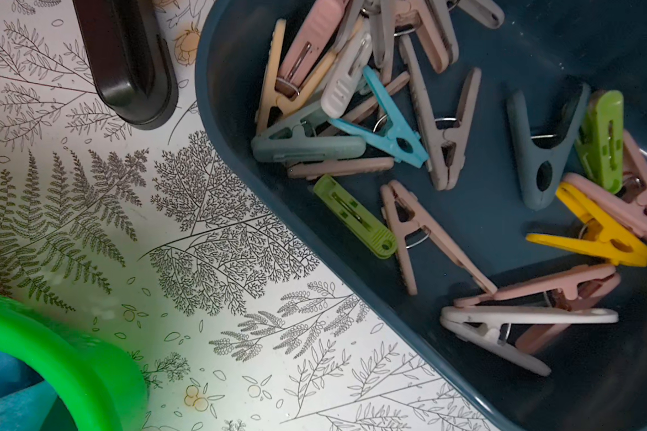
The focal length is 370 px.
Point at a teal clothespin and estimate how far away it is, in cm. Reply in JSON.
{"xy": [288, 144], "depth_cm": 19.3}
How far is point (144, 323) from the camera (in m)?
0.244
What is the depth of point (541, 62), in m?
0.198
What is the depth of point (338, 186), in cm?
20.4
